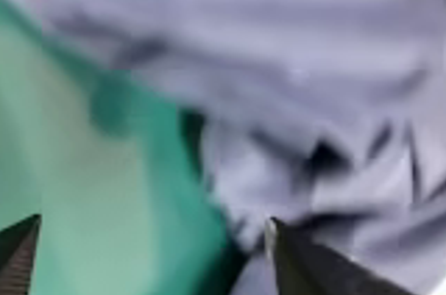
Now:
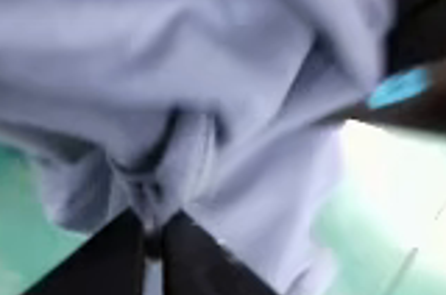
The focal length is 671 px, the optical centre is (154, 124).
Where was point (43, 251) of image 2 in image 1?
[124, 188]
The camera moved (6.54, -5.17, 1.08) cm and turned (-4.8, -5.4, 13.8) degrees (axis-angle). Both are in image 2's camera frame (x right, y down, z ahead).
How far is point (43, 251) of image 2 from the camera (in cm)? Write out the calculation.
Match in image 1: (124, 188)
Lens distortion: small
Corrected for the turn = (124, 188) rotated by (4.8, 5.4, -13.8) degrees = (196, 130)
Parallax in x = 196 - 43 = 153 px
Pixels from centre = 196 - 154 = 42 px
Depth = (focal length · move right - pixels from centre · move ahead) / parallax = (671 · 6.54 - 42 · 1.08) / 153 = (4388.34 - 45.36) / 153 = 4342.98 / 153 = 28.4 cm
